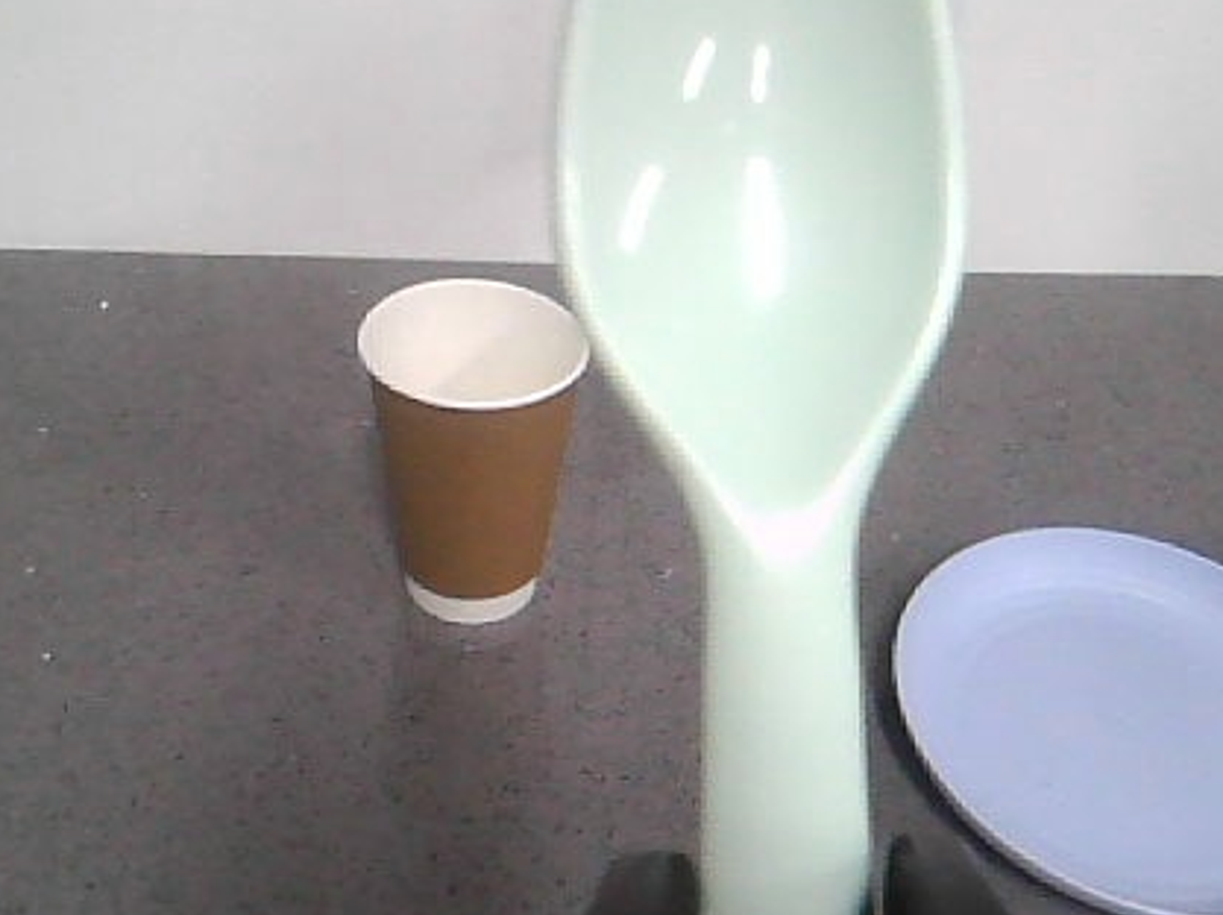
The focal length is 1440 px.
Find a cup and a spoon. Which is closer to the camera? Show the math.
Cup: pixel (476, 362), depth ~ 60.7 cm
Spoon: pixel (758, 107), depth ~ 14.2 cm
Depths: 14.2 < 60.7
Answer: spoon
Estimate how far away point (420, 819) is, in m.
0.56
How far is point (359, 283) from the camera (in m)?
0.82
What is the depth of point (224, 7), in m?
0.72
